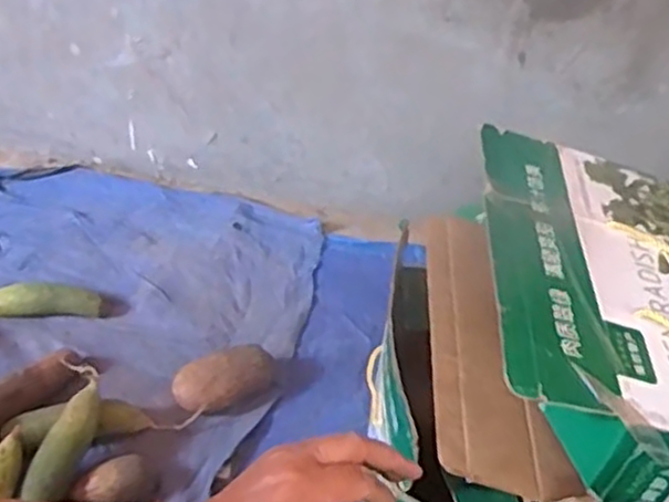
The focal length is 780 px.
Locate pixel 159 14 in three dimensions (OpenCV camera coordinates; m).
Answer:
(-0.300, -0.405, 1.323)

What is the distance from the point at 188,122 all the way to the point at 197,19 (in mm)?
195

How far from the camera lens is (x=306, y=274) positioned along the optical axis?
134.6 centimetres

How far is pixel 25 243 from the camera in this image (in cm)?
132.1

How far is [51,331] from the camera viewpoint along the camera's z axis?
1166 millimetres

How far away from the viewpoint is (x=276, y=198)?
4.881ft

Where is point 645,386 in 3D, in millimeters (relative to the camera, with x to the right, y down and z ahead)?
(235, 103, 603)

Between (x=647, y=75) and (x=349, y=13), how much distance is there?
0.49 m

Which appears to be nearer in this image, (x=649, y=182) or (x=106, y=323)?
(x=649, y=182)

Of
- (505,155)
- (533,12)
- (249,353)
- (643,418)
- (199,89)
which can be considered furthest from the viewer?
(199,89)

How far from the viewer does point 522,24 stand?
4.120ft

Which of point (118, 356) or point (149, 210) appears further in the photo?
point (149, 210)

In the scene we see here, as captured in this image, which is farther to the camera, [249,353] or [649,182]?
[249,353]

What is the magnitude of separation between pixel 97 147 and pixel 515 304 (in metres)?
1.06

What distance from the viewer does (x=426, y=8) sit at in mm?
1262

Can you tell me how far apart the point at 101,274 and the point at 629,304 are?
88.0 cm

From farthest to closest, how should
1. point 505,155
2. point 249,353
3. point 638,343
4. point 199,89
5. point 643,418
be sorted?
1. point 199,89
2. point 249,353
3. point 505,155
4. point 638,343
5. point 643,418

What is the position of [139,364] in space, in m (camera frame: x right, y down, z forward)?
(-0.294, 0.171, 1.164)

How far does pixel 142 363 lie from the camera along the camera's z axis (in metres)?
1.17

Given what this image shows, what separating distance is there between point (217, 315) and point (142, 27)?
52.2 cm

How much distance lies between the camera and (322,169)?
1.45 m

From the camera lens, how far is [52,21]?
1.35m

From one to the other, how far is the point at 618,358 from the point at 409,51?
0.81 meters
